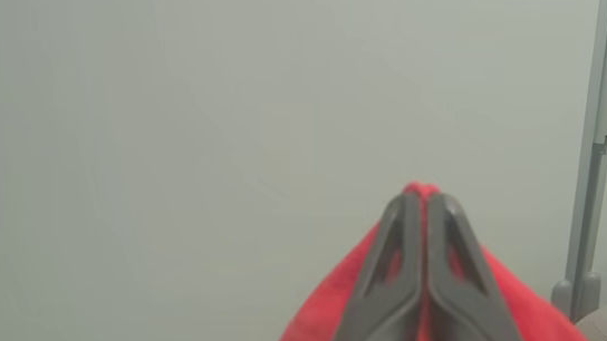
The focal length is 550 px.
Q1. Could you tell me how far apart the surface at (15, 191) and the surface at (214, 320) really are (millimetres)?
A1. 277 mm.

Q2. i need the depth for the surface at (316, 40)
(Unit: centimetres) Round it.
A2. 70 cm.

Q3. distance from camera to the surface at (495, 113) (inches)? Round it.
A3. 32 in.

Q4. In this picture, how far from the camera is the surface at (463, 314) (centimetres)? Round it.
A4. 7 cm.

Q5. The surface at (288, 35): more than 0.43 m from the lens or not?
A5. Yep.

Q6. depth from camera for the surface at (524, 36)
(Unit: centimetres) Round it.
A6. 78 cm.

